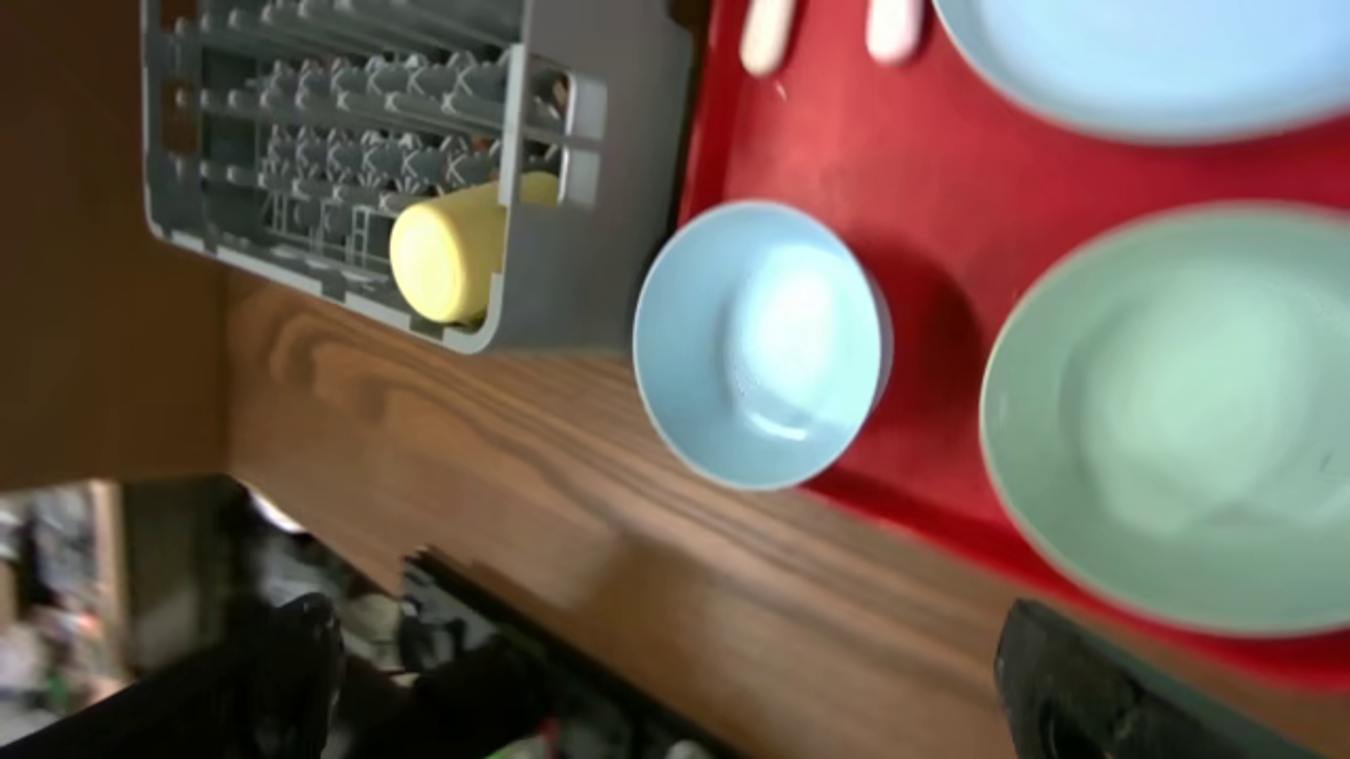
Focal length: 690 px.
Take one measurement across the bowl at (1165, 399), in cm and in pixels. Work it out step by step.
True size ≈ 12.2 cm
Edge pixels: (1164, 213), (1164, 620)
Apparent size = 620 - 213 = 407 px
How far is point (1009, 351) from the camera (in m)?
0.229
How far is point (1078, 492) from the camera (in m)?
0.240
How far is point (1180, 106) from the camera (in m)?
0.226
